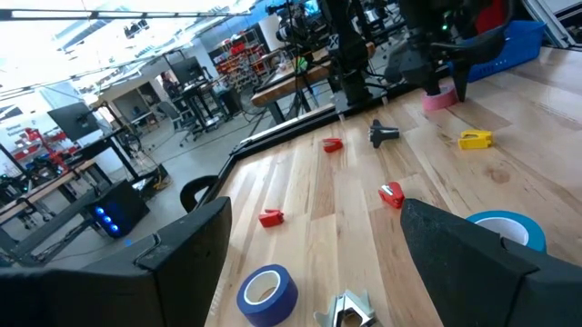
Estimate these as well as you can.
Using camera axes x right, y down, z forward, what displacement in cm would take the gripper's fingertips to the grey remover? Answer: (3.6, 10.4, 14.0)
